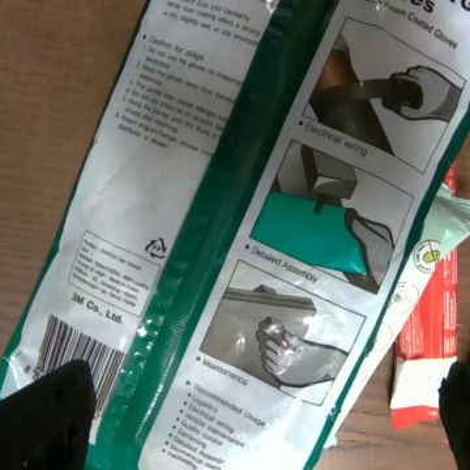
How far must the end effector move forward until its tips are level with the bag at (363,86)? 8.3 cm
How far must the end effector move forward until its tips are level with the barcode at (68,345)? 5.6 cm
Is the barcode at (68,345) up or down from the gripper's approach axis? down
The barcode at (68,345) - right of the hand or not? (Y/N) N
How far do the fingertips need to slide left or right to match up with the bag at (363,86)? right 3.5 cm
